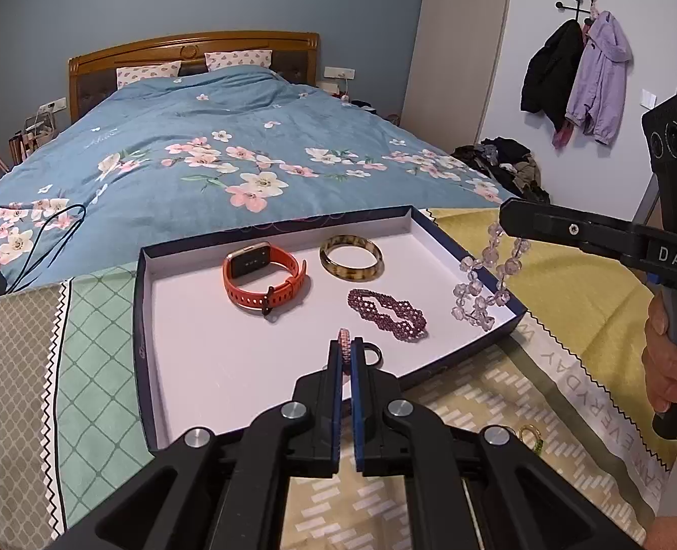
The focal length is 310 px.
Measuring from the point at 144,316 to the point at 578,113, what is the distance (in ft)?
5.752

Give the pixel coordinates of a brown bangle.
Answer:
(352,257)

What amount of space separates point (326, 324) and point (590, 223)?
196 millimetres

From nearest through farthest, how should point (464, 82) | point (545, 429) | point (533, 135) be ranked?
point (545, 429), point (533, 135), point (464, 82)

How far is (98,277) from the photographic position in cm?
23.6

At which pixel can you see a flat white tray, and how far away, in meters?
(199,347), 0.209 meters

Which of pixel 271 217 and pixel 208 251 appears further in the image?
pixel 271 217

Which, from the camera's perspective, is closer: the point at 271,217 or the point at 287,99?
the point at 271,217

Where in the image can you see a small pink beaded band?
(344, 343)

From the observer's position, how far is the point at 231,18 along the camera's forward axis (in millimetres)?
1480

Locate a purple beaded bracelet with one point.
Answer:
[388,313]

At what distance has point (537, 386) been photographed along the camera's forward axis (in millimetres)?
212

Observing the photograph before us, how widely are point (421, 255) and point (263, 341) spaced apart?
199 millimetres

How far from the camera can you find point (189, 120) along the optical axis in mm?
862

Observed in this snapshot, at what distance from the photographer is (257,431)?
70 mm

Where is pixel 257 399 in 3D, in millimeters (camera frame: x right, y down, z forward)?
(-53, 81, 187)

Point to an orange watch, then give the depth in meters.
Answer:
(265,277), 0.276 meters

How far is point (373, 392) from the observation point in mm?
90

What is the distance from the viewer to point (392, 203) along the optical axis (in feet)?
1.945

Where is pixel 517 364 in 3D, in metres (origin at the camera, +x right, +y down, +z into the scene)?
(0.155, 0.078, 0.231)

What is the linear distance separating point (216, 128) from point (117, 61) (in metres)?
1.473

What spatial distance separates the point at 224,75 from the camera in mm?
1474
